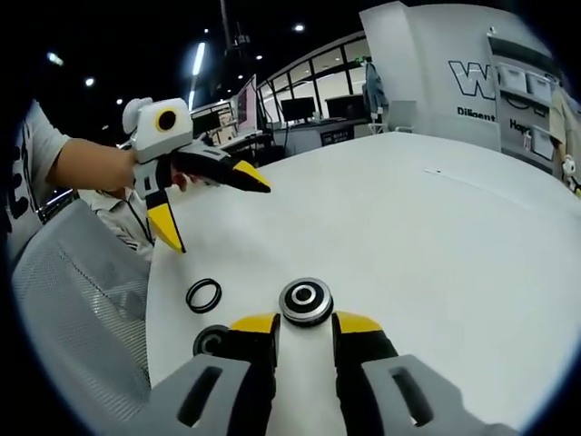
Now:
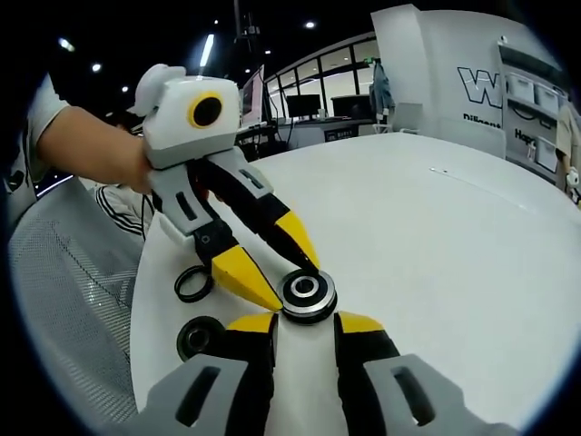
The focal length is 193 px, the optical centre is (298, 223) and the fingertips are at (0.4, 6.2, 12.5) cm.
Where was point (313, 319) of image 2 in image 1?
[312, 323]
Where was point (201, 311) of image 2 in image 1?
[213, 320]
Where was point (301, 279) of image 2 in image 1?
[301, 288]
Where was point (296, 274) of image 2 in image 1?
[296, 284]
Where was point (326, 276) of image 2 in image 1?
[323, 285]
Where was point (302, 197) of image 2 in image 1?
[300, 205]
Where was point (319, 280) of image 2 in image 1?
[316, 288]
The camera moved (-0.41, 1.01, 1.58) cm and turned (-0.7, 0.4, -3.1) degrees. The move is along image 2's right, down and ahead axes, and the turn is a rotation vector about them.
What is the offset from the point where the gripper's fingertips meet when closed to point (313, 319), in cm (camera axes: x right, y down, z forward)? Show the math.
Same point in image 1: (312, 323)
Lens distortion: small
With the camera's turn undone = (312, 323) rotated by (0.7, -0.4, 3.1) degrees = (305, 321)
Shift in x = 305 − 313 = -8 px, too small to triangulate
Depth ≈ 11.8 cm
Right of the camera ≈ 1.0 cm
Down from the camera ≈ 6.4 cm
From the fingertips = (right, down, depth) − fingertips = (1.0, 6.4, 11.8) − (0.4, 6.2, 12.5) = (0.6, 0.2, -0.7) cm
Between the fingers? yes
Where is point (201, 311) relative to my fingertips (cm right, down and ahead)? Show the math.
Same point in image 1: (213, 320)
Lens distortion: too large to triangulate
Depth ≈ 14.0 cm
Right of the camera ≈ -8.5 cm
Down from the camera ≈ 7.6 cm
From the fingertips = (right, down, depth) − fingertips = (-8.5, 7.6, 14.0) − (0.4, 6.2, 12.5) = (-8.9, 1.4, 1.5) cm
Between the fingers? no
